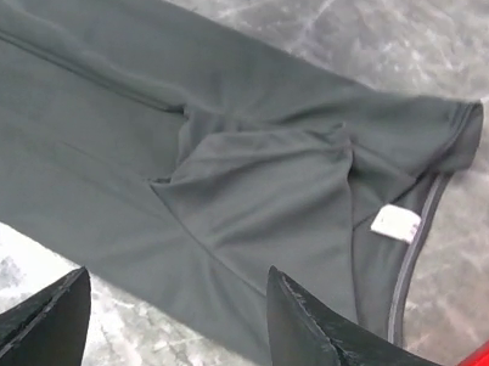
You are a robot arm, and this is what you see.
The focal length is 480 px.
If the small white neck tag at (x=398, y=224) were pushed sideways toward the image's middle, would it go right or left?
=> Left
From the viewpoint of someone looking back toward the camera, is the small white neck tag at (x=398, y=224) on their right or left?
=> Left
